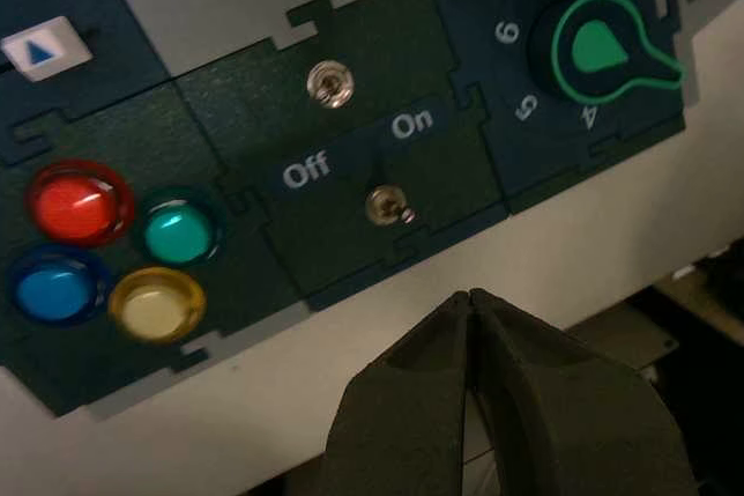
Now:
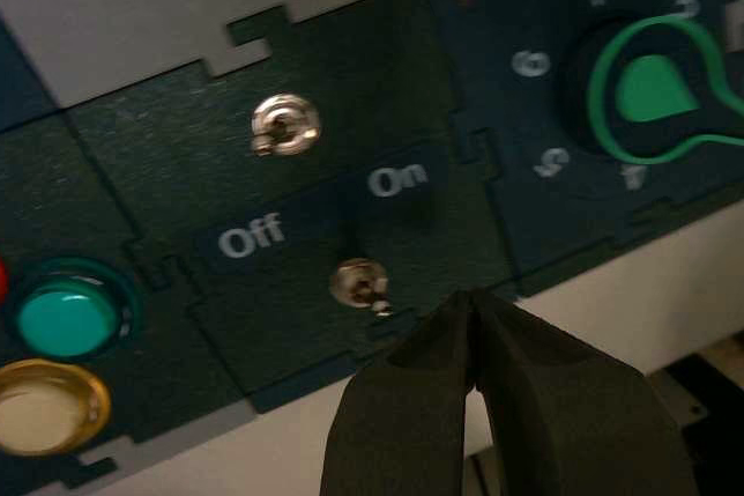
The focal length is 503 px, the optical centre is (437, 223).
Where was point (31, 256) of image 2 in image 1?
[149, 188]
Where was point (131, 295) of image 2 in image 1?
[220, 217]
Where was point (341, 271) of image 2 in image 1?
[373, 194]
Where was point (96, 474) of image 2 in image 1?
[193, 362]
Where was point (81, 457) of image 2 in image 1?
[183, 347]
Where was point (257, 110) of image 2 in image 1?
[310, 73]
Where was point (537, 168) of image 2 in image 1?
[517, 111]
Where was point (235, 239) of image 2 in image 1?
[294, 173]
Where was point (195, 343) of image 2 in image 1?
[266, 255]
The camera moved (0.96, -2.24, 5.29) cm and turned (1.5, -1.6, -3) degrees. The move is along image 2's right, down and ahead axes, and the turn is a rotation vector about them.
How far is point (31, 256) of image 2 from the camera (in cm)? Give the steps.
Same point in image 1: (149, 188)
Lens distortion: small
Without the rotation = (149, 188) rotated by (-1.5, 1.6, 3) degrees = (170, 187)
Parallax in x = 170 - 31 = 139 px
Pixels from centre = 170 - 437 = -267 px
Depth = (focal length × move right - pixels from centre × move ahead) / parallax = (503 × 0.96 - (-267) × 5.29) / 139 = (482.88 - (-1412.43)) / 139 = 1895.31 / 139 = 13.6 cm
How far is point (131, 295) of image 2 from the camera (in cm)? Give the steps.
Same point in image 1: (220, 217)
Lens distortion: small
Without the rotation = (220, 217) rotated by (-1.5, 1.6, 3) degrees = (237, 219)
Parallax in x = 237 - 131 = 106 px
Pixels from centre = 237 - 437 = -200 px
Depth = (focal length × move right - pixels from centre × move ahead) / parallax = (503 × 0.96 - (-200) × 5.29) / 106 = (482.88 - (-1058)) / 106 = 1540.88 / 106 = 14.5 cm
